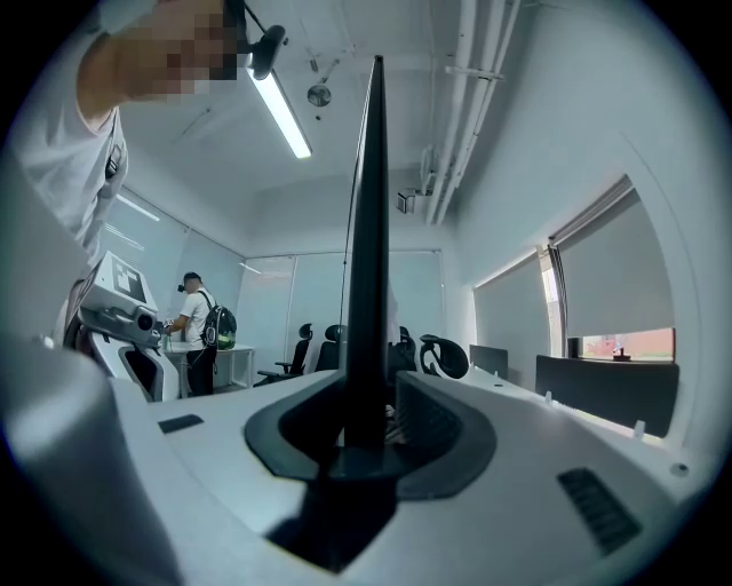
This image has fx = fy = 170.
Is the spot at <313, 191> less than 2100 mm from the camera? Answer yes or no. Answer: No.
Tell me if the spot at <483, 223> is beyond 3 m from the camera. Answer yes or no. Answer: No.
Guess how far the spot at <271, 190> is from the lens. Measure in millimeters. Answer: 3070 mm.
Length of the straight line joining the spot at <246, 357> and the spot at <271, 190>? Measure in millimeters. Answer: 3309 mm.
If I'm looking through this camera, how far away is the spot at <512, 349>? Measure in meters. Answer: 1.27 m.
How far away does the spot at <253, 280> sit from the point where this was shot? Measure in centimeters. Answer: 281 cm.
